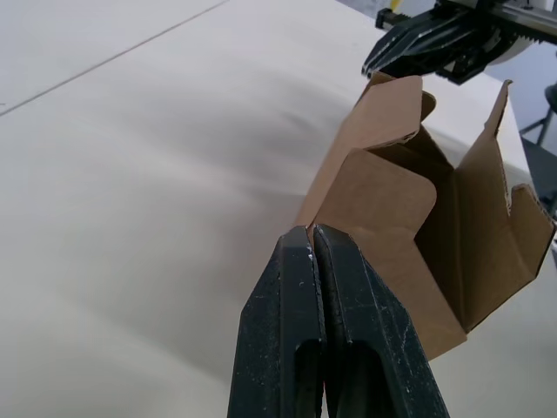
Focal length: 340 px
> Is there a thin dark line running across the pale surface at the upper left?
Yes, a thin dark line crosses the surface there.
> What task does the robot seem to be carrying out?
Handling or folding a cardboard box
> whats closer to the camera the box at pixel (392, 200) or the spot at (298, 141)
box at pixel (392, 200)
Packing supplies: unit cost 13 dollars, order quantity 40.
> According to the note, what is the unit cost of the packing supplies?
The unit cost is 13 dollars.
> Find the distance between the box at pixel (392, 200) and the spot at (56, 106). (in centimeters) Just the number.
21.9
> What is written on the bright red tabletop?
The tabletop is whitish, not bright red.
